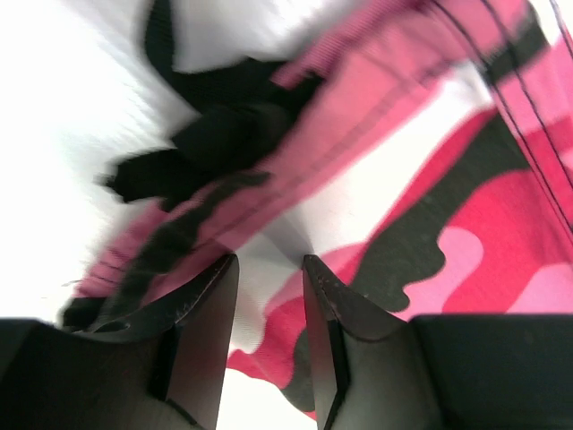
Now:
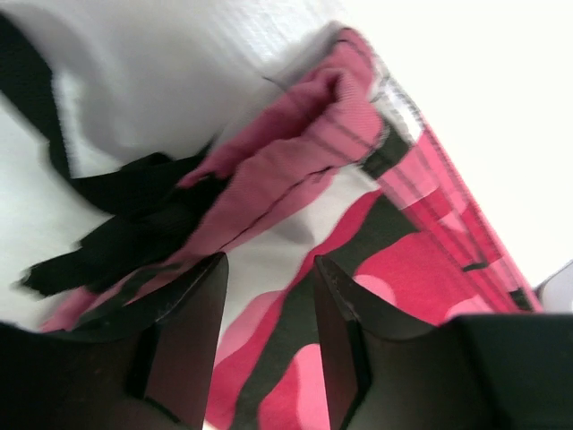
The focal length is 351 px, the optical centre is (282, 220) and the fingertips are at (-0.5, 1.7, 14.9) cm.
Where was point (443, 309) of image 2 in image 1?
[533, 269]
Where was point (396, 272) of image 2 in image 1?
[491, 223]
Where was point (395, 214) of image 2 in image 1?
[504, 142]
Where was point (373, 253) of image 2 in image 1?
[467, 196]
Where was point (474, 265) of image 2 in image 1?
out of view
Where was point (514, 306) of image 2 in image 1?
out of view
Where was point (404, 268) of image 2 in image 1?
[499, 216]
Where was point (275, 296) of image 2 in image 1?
[354, 250]
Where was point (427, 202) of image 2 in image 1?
[548, 132]
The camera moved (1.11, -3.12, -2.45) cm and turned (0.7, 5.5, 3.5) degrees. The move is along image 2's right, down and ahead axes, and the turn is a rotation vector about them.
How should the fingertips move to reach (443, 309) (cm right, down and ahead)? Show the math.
Match in image 1: (533, 269)
Lens distortion: small
Corrected for the turn = (533, 269) rotated by (-0.7, -5.5, -3.5) degrees = (488, 257)
Parallax in y = 257 - 309 = -52 px
Pixels from centre = 257 - 220 = 37 px
Depth = (focal length × move down - pixels from centre × move ahead) / parallax = (351 × (-3.12) - 37 × (-2.45)) / (-52) = (-1095.12 - (-90.65)) / (-52) = -1004.47 / (-52) = 19.3 cm
Right of the camera = (x - centre x) × depth / focal length = (443 - 282) × 19.3 / 351 = 8.9 cm
Down from the camera = (y - centre y) × depth / focal length = (309 - 220) × 19.3 / 351 = 4.9 cm
From the fingertips = (right, down, depth) - fingertips = (8.9, 4.9, 19.3) - (-0.5, 1.7, 14.9) = (9.4, 3.2, 4.4) cm
Between the fingers? no
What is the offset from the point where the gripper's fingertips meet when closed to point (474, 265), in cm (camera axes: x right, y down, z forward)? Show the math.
Match in image 1: out of view, so can't triangulate
Estimated depth ≈ 18.1 cm
Right of the camera = (x - centre x) × depth / focal length = (474 - 282) × 18.1 / 351 = 9.9 cm
Down from the camera = (y - centre y) × depth / focal length = (265 - 220) × 18.1 / 351 = 2.3 cm
From the fingertips = (right, down, depth) - fingertips = (9.9, 2.3, 18.1) - (-0.5, 1.7, 14.9) = (10.4, 0.6, 3.2) cm
Between the fingers? no
